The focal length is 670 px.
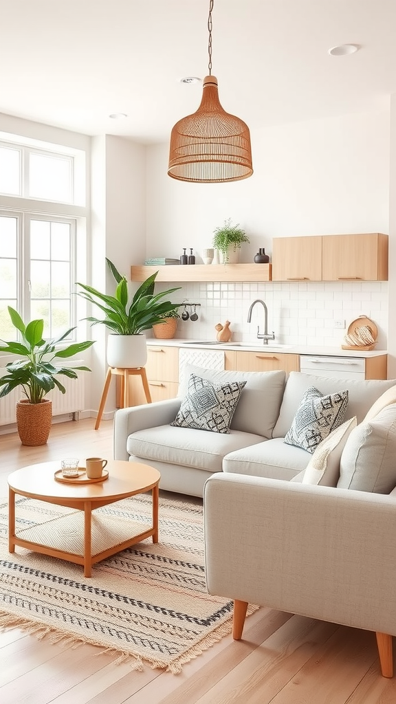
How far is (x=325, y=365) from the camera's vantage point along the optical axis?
5730 millimetres

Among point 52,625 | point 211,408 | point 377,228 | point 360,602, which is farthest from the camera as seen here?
point 377,228

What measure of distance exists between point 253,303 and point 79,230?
2081mm

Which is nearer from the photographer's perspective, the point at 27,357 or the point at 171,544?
the point at 171,544

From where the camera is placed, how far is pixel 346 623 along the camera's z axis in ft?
7.62

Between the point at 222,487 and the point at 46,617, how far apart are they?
97 centimetres

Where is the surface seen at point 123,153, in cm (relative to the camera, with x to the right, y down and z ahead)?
(-82, -218, 730)

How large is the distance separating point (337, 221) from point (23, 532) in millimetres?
4155

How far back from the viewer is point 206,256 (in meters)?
7.00

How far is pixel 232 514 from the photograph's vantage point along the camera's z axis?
2.50 meters

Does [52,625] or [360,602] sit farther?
[52,625]

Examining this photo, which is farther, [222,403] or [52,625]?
[222,403]

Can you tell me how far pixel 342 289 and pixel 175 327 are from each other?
2.01m

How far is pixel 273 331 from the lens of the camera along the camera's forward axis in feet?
22.3

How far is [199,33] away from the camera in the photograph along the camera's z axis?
426 centimetres

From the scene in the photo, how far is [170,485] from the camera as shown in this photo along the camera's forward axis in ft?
14.0

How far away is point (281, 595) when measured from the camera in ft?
7.96

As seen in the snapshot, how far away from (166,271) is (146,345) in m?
1.03

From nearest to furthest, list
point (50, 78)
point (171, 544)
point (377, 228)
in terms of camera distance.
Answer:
point (171, 544), point (50, 78), point (377, 228)

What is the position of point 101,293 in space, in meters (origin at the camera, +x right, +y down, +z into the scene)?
(-0.93, -0.56, 6.44)

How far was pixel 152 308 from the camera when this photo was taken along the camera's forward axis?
253 inches

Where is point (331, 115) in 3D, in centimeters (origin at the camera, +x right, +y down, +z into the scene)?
(125, -221, 622)

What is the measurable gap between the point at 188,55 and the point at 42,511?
10.6 feet
